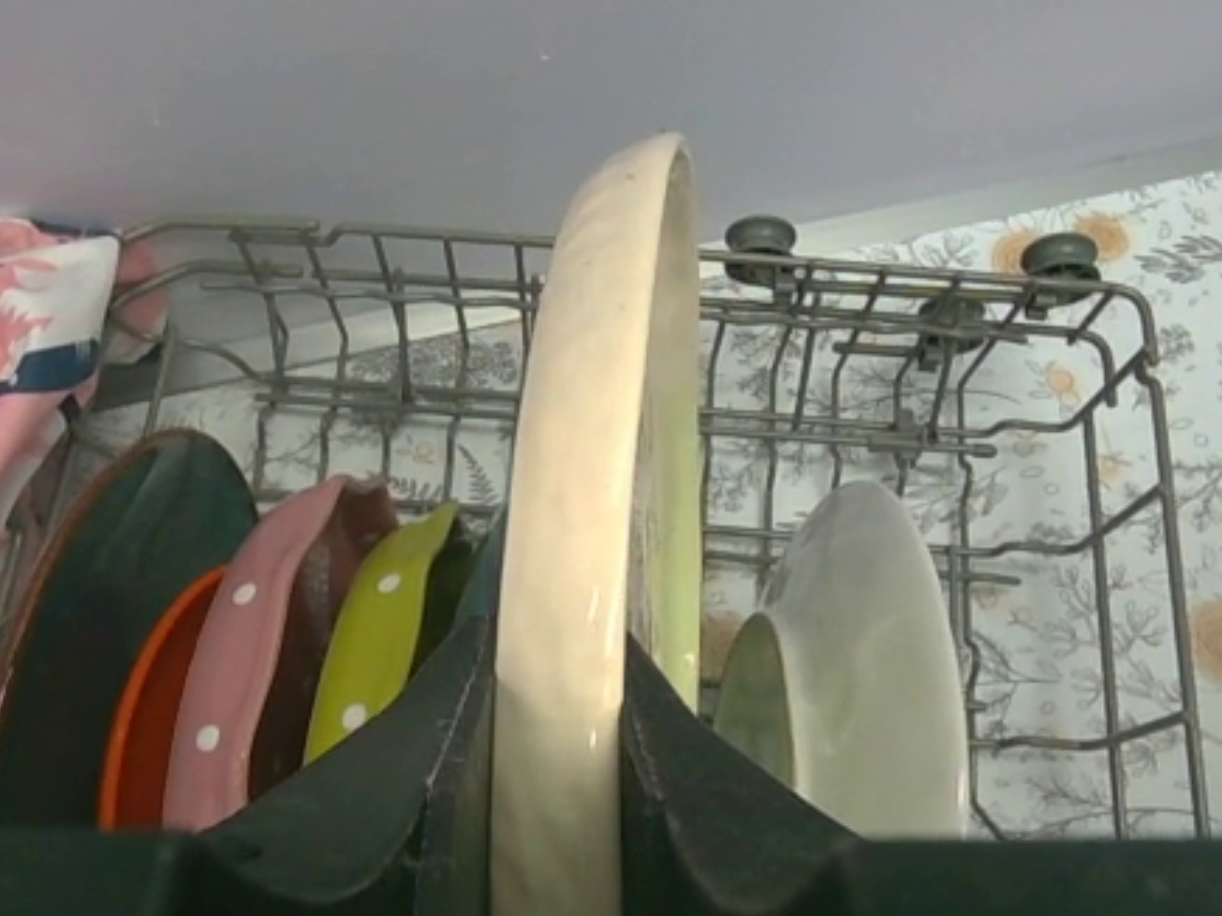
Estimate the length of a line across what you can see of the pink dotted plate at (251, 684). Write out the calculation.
True size ≈ 3.2 cm
Edge pixels: (205, 626), (317, 671)
Apparent size = √((317 - 205)² + (671 - 626)²) = 121 px
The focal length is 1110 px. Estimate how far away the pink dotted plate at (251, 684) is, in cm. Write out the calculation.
Distance from the camera = focal length × true size / apparent size = 1110 × 3.2 / 121 = 29.4 cm
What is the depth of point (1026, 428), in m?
0.493
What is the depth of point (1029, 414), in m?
0.519
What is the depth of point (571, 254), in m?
0.126
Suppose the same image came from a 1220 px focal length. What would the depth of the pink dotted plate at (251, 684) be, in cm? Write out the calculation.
Distance from the camera = focal length × true size / apparent size = 1220 × 3.2 / 121 = 32.3 cm
